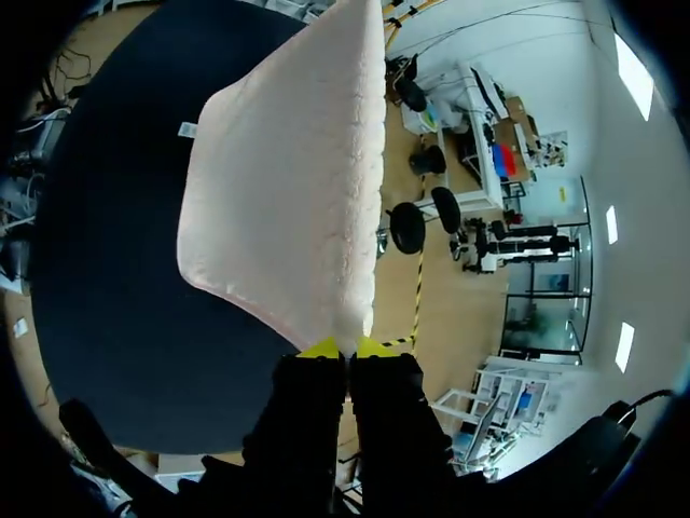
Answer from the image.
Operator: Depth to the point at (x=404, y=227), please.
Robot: around 1.23 metres
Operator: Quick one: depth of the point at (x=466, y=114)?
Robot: around 1.97 metres
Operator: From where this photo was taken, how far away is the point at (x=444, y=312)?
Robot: around 2.12 metres
